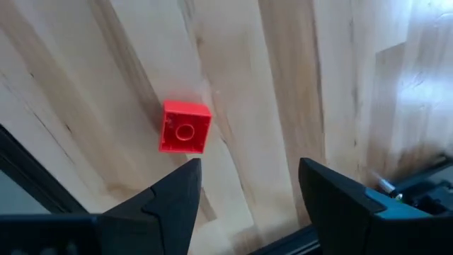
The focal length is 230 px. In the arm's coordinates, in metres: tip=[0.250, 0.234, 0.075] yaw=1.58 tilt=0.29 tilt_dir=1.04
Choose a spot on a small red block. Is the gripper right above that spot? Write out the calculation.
Small red block: at (187, 116)
Spot straight below the gripper: (218, 101)
Offset right in the image ≈ -0.025 m
Offset up in the image ≈ 0.001 m
Image right, in the arm's axes = (cos(yaw), sin(yaw)) = (cos(1.58), sin(1.58)) = (-0.009, 1.000)
Image up, in the arm's axes = (-sin(yaw), cos(yaw)) = (-1.000, -0.009)
Move = offset right * image right + offset up * image up = -0.025 * (-0.009, 1.000) + 0.001 * (-1.000, -0.009) = (-0.001, -0.025) m
Goal = tip + move = (0.250, 0.234) + (-0.001, -0.025) = (0.249, 0.209) m
Distance to move = sqrt((-0.001)^2 + (-0.025)^2) = 0.025 m
Lined up (within 0.02 m)? 0.025 >= 0.02, so no
